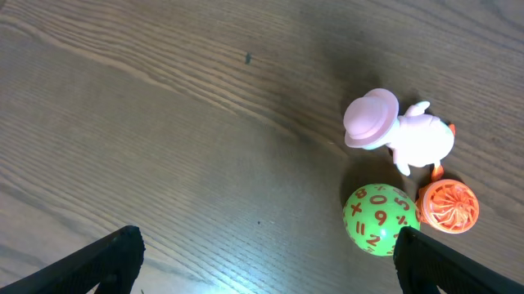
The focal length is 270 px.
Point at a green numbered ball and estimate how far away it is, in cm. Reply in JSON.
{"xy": [379, 207], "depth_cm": 22.6}
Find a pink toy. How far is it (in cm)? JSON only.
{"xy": [417, 135], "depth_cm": 25.8}
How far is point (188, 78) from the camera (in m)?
0.33
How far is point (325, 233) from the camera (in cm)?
28.5
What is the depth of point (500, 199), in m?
0.28
